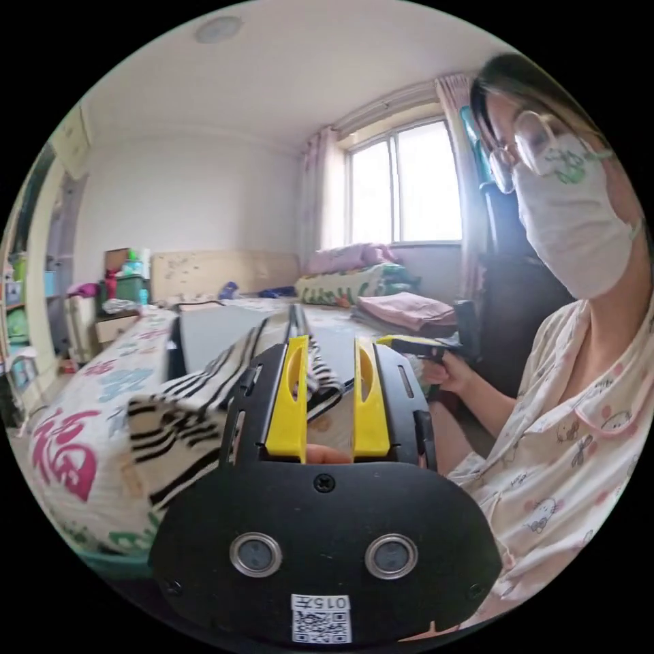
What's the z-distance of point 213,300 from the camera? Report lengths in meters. 2.40 meters
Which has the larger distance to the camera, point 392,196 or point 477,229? point 392,196
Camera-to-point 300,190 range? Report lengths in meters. 3.01 meters
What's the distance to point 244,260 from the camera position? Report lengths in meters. 3.02 meters
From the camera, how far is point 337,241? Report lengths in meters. 2.94 meters
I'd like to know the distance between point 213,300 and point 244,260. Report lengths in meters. 1.03 meters
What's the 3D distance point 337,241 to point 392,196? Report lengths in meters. 1.13 meters
